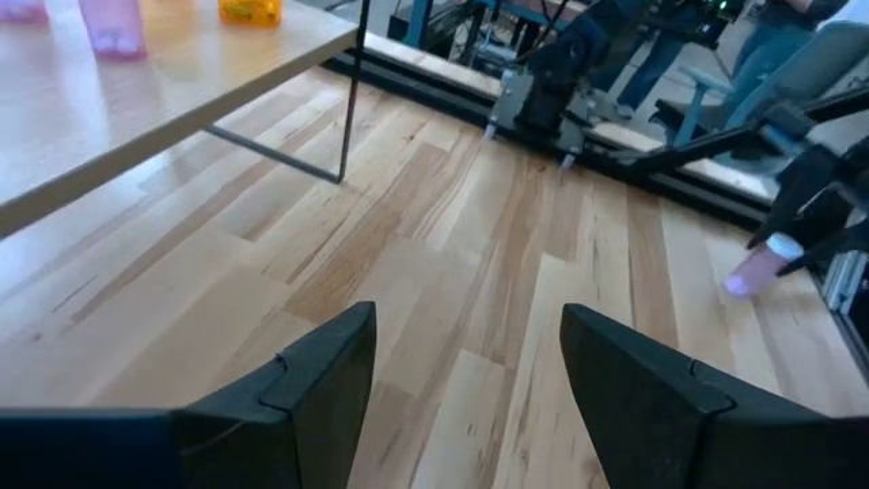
[request] Is the pink bottle near (106, 26) beyond where the jaws end up after a 240 mm advance along their pointing direction? Yes or no?
[reply] no
[request] is the pink bottle near (106, 26) on the gripper's right side
Yes or no?
[reply] no
[request] up or down, tool frame, gripper line to the pink bottle near (106, 26), how far
Measure in millimetres.
[reply] Go 84 mm up.
